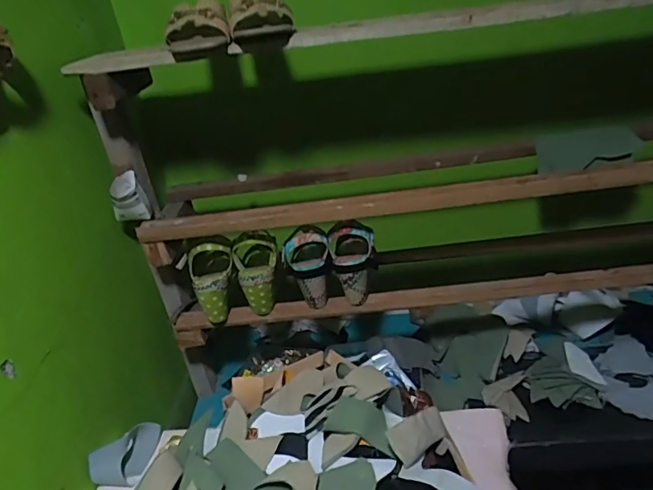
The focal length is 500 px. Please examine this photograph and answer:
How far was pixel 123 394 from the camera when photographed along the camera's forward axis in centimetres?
89.1

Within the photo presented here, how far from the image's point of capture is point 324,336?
1.26 m

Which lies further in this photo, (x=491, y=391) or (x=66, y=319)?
(x=491, y=391)

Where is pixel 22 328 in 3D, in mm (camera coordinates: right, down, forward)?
(-406, 112, 670)

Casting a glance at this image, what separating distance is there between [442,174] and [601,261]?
0.43m

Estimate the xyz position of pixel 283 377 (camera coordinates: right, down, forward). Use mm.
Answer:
(-65, 201, 756)

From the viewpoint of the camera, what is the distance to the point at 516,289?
35.00 inches

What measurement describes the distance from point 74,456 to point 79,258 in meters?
0.30

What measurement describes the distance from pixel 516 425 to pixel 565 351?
0.778ft

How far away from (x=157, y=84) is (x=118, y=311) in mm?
485

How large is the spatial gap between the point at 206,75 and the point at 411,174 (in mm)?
478

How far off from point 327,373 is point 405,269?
411 mm

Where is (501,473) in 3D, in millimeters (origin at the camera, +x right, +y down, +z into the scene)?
(245, 320, 702)

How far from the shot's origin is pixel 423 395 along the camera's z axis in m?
0.68

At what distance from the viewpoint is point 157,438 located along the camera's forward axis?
0.81 metres

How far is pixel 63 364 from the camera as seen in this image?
749mm

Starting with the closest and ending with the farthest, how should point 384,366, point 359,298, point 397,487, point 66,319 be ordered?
point 397,487 < point 66,319 < point 359,298 < point 384,366

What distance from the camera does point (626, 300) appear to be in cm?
119.6

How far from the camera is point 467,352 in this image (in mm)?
1070

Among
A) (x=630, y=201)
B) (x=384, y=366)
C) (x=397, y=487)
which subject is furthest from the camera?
(x=630, y=201)

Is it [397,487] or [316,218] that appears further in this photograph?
[316,218]

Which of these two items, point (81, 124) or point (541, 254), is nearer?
point (81, 124)

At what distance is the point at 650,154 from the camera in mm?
933
